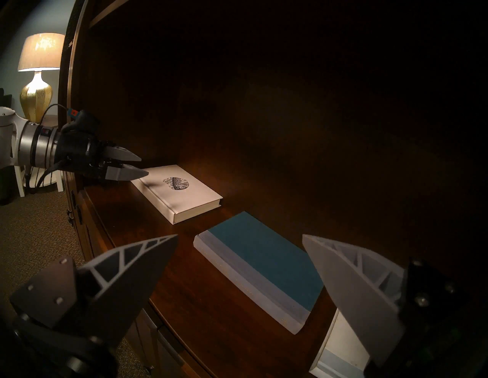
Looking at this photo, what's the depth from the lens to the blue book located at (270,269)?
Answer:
Around 0.33 meters.
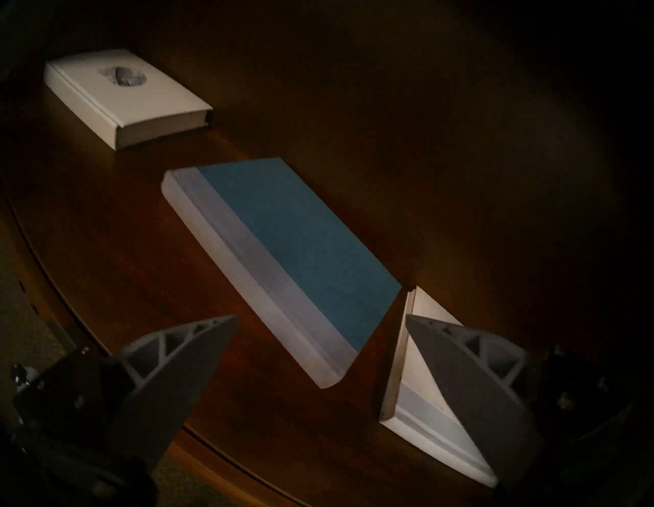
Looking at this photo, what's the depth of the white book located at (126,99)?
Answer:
Around 0.25 meters.
